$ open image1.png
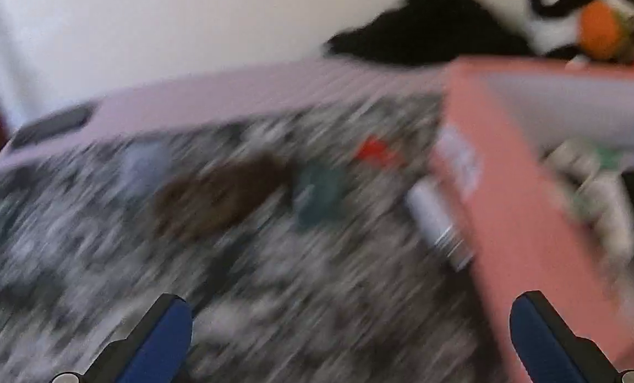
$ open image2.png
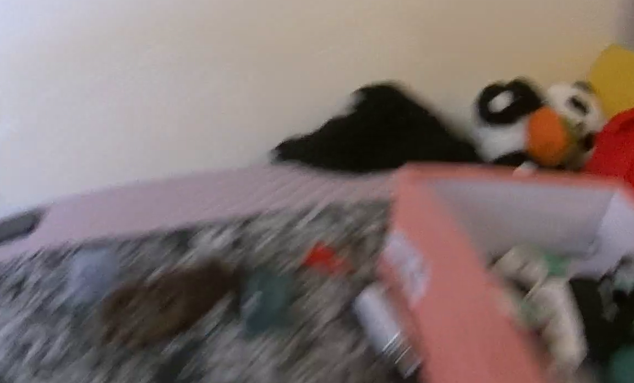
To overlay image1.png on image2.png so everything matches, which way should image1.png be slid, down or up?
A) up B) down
B
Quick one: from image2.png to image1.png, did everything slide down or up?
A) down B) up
B
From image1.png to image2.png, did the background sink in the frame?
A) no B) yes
B
